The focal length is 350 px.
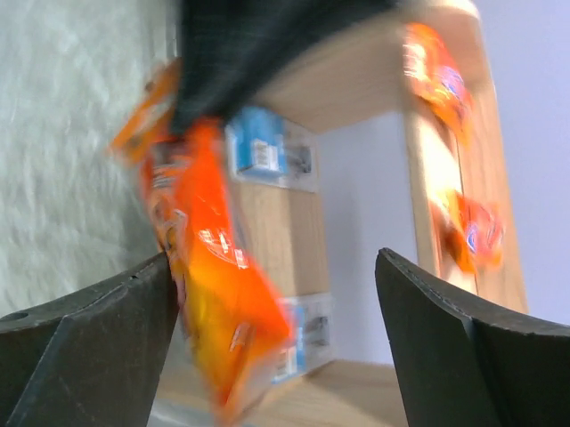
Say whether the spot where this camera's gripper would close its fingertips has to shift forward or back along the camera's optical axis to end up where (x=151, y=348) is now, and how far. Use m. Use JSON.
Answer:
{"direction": "back", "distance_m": 0.035}

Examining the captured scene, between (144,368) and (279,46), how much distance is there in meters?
0.139

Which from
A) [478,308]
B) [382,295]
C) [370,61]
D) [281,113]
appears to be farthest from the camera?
[281,113]

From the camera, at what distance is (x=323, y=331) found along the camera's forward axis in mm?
517

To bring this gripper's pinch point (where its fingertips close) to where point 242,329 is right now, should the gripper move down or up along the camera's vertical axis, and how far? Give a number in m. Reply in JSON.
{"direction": "down", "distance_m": 0.022}

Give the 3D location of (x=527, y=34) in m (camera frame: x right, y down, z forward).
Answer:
(0.388, -0.292, 0.569)

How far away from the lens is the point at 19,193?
0.415 meters

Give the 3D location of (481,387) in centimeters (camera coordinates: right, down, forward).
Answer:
(3.6, 3.4, 6.6)

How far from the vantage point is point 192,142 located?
163 mm

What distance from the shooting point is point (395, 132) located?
67.8cm

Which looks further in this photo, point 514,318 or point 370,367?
point 370,367

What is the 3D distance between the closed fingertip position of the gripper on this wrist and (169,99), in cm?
10.0

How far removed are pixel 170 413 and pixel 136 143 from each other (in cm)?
50.1

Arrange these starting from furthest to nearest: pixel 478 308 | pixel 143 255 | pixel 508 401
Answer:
pixel 143 255, pixel 478 308, pixel 508 401

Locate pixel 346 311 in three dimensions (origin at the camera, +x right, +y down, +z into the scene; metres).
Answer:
(0.116, 0.212, 0.738)

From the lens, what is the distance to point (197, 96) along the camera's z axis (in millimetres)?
164

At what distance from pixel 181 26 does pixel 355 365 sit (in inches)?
19.42

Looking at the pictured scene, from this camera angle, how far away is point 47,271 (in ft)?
1.407

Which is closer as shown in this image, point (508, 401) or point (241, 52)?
point (508, 401)

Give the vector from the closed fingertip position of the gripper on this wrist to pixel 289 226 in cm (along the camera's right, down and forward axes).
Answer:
(0.1, 0.2, 34.5)

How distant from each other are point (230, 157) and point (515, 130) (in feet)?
1.559

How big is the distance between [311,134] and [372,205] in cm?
21.8

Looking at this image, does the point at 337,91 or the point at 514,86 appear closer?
the point at 337,91

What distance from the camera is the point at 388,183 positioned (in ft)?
2.256

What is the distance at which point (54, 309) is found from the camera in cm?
8.3

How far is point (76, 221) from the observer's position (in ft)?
1.521

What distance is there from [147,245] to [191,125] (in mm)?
429
